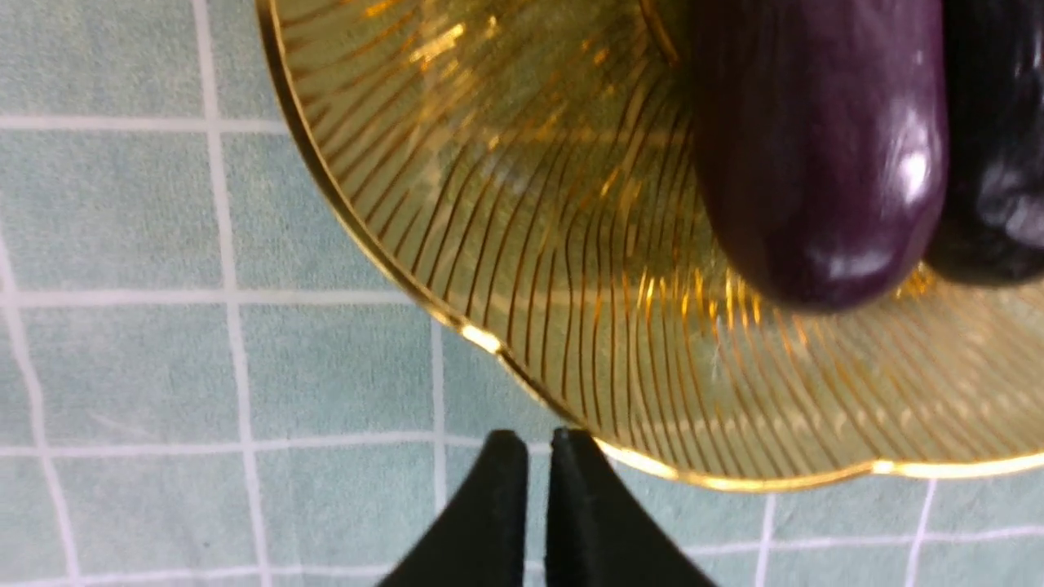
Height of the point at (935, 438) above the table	3 cm
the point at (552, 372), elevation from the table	3 cm
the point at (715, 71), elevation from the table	3 cm
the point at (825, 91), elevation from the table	4 cm
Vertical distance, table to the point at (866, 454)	3 cm
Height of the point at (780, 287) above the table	4 cm
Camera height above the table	17 cm
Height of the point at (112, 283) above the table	0 cm
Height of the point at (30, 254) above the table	0 cm
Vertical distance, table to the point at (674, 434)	3 cm
